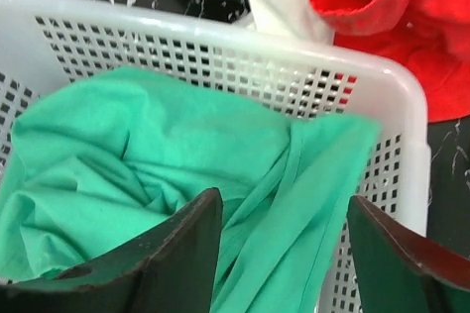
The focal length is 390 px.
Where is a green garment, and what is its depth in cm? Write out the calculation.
Location: (117, 150)
Opposite edges: (10, 162), (328, 264)
Span in pixels = sqrt((328 - 10)^2 + (264 - 162)^2) = 334 px
Real span: about 25.1 cm
Depth = focal length * real span / span in pixels = 390 * 25.1 / 334 = 29.3 cm
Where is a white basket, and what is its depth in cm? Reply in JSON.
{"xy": [34, 42], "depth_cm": 30.6}
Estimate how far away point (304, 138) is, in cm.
31.8
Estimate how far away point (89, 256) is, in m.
0.261
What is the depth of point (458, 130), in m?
0.389
